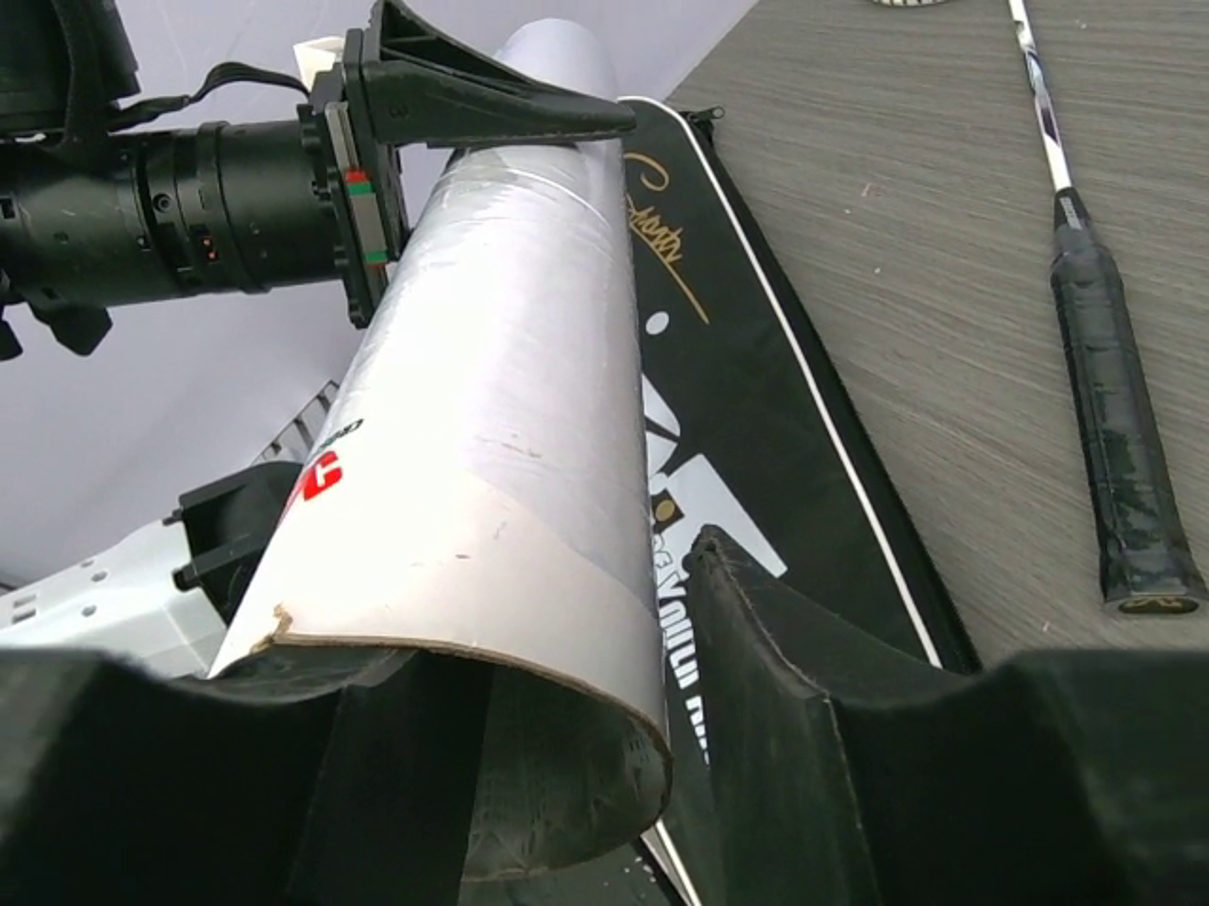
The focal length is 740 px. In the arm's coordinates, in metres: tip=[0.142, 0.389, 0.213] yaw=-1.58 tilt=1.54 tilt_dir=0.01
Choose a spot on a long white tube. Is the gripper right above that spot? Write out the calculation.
Long white tube: at (467, 518)
Where the gripper would land: (593, 541)
Offset right in the picture ≈ 0.009 m (measured in the arm's xy plane; from this camera angle, the point appears left of the landing spot)
Offset up in the picture ≈ -0.022 m (measured in the arm's xy plane; from this camera angle, the point appears above the landing spot)
Picture right, in the arm's axes = (cos(yaw), sin(yaw)) = (cos(-1.58), sin(-1.58)) = (-0.009, -1.000)
Picture up, in the arm's axes = (-sin(yaw), cos(yaw)) = (1.000, -0.009)
Move = offset right × picture right + offset up × picture up = 0.009 × (-0.009, -1.000) + (-0.022) × (1.000, -0.009) = (-0.022, -0.009) m
Target = tip + move = (0.142, 0.389) + (-0.022, -0.009) = (0.120, 0.380) m
Length of the move = √((-0.022)² + (-0.009)²) = 0.024 m
Lined up (within 0.02 m)? 0.024 ≥ 0.02, so no
